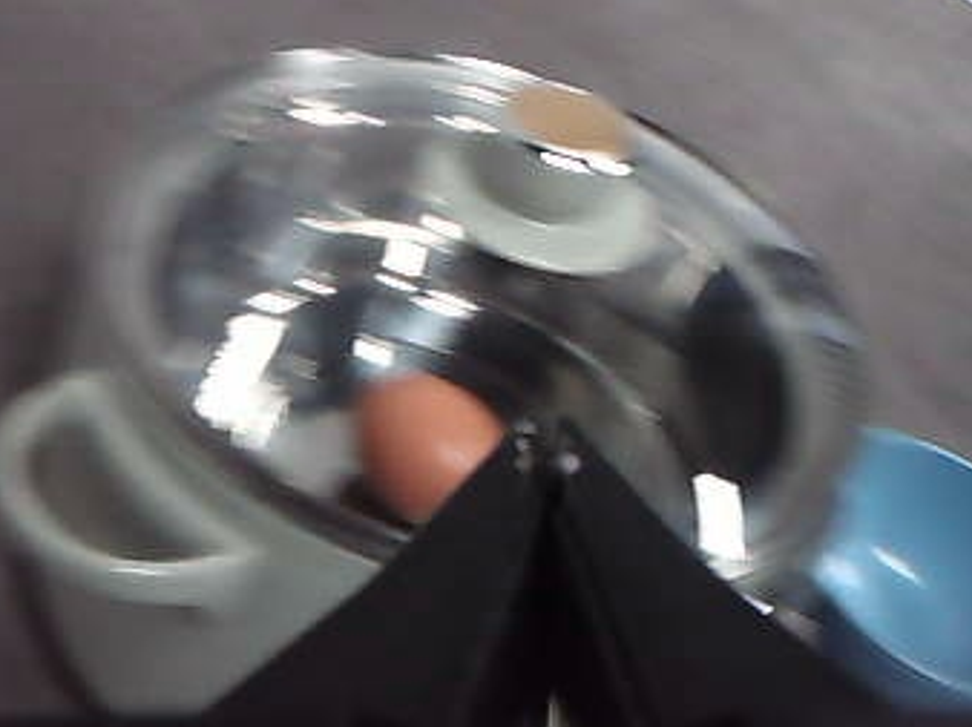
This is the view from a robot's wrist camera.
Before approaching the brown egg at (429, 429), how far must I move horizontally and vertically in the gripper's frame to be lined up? 36 mm left / 137 mm down
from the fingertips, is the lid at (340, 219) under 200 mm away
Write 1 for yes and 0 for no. 0
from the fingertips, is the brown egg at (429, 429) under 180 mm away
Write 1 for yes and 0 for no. 0
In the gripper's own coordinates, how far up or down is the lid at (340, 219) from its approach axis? 94 mm down
